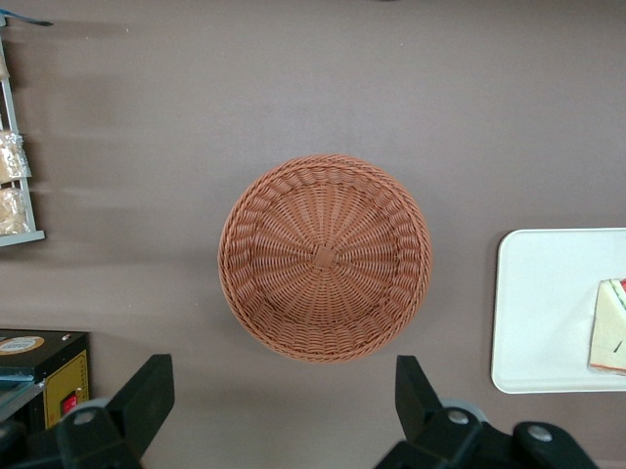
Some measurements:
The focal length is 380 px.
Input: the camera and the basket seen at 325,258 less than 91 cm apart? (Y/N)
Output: Y
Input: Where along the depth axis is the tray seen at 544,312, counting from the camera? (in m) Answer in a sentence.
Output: The camera sees the tray seen at 544,312 at a depth of 0.594 m.
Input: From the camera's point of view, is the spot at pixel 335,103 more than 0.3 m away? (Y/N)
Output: Y
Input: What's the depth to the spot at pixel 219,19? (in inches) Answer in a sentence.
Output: The spot at pixel 219,19 lies at roughly 20.9 in from the camera.
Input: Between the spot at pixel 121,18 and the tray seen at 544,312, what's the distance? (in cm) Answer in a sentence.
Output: In the real scene, the spot at pixel 121,18 and the tray seen at 544,312 are separated by 76.6 cm, point to point.
